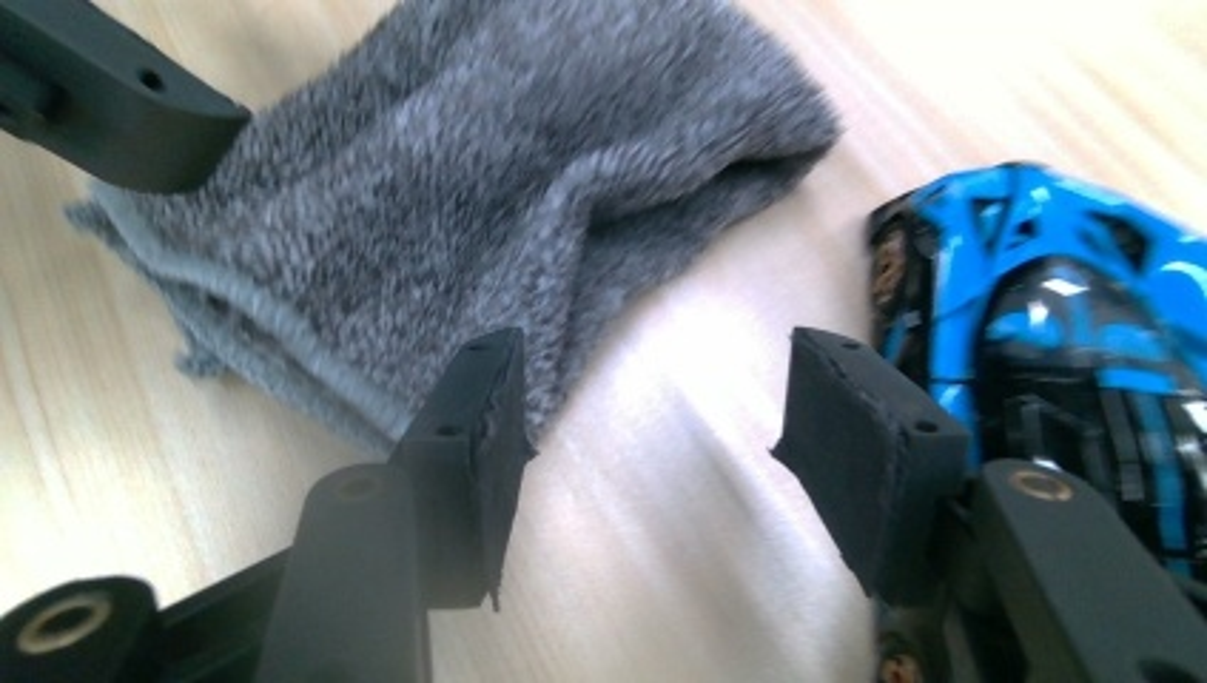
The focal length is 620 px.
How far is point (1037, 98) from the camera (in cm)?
17.7
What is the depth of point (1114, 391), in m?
0.110
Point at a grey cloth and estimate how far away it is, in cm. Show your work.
Location: (505, 172)
Endpoints: (213, 372), (770, 39)
Size in pixels = sqrt((770 - 213)**2 + (372 - 39)**2) = 649 px
Real size ~ 15.1 cm
Depth = focal length * real size / size in pixels = 620 * 15.1 / 649 = 14.4 cm
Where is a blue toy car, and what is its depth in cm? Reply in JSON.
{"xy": [1040, 280], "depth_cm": 12.8}
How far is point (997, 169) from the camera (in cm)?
14.5
